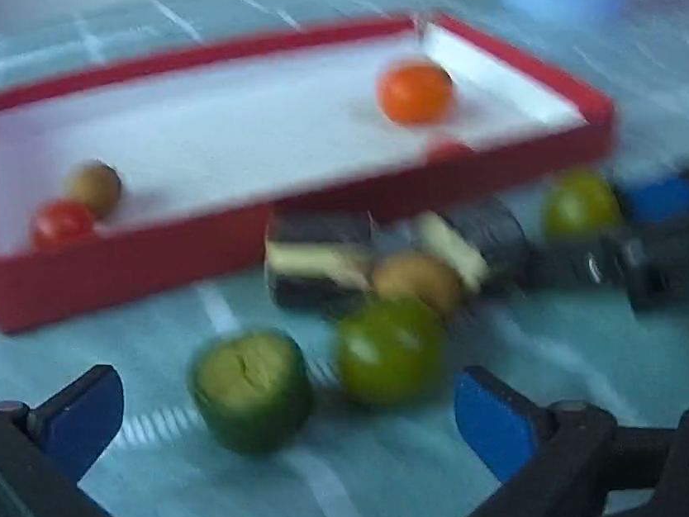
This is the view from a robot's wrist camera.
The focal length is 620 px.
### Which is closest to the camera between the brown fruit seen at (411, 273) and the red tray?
the brown fruit

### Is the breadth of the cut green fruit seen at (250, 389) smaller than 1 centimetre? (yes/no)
no

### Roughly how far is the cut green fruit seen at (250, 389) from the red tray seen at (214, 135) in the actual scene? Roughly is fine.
21 centimetres

